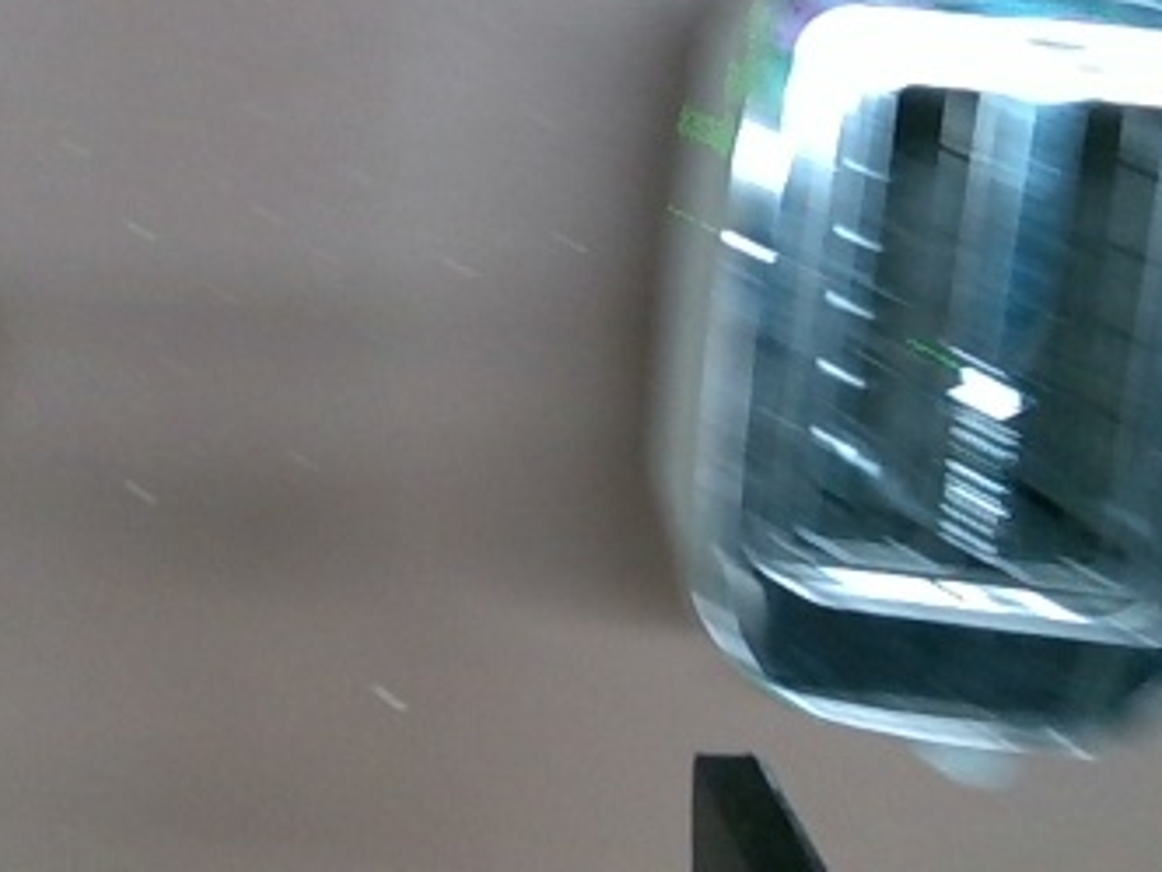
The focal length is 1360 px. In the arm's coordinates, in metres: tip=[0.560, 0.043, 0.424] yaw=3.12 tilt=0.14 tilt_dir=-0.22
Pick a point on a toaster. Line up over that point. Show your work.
Toaster: at (1006, 337)
Where the gripper would land: (482, 340)
Offset right in the picture ≈ 0.161 m
Offset up in the picture ≈ 0.023 m
Picture right, in the arm's axes = (cos(yaw), sin(yaw)) = (cos(3.12), sin(3.12)) = (-1.000, 0.022)
Picture up, in the arm's axes = (-sin(yaw), cos(yaw)) = (-0.022, -1.000)
Move = offset right × picture right + offset up × picture up = 0.161 × (-1.000, 0.022) + 0.023 × (-0.022, -1.000) = (-0.162, -0.019) m
New position = tip + move = (0.560, 0.043) + (-0.162, -0.019) = (0.398, 0.024) m
Distance to move = √((-0.162)² + (-0.019)²) = 0.163 m
Lined up to begin with (within 0.02 m)? 0.163 ≥ 0.02, so no
